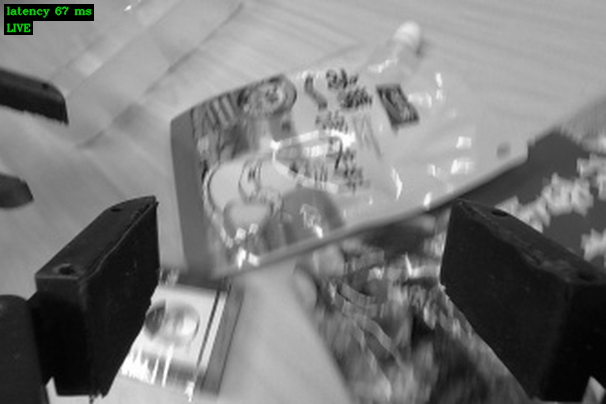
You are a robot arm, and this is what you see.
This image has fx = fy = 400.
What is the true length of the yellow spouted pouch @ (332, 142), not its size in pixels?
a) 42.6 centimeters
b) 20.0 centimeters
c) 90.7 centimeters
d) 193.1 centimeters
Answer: b)
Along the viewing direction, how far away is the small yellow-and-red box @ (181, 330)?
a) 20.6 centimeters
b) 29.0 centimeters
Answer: a)
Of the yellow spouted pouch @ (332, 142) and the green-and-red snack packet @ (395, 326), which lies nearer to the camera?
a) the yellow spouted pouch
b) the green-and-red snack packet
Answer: b)
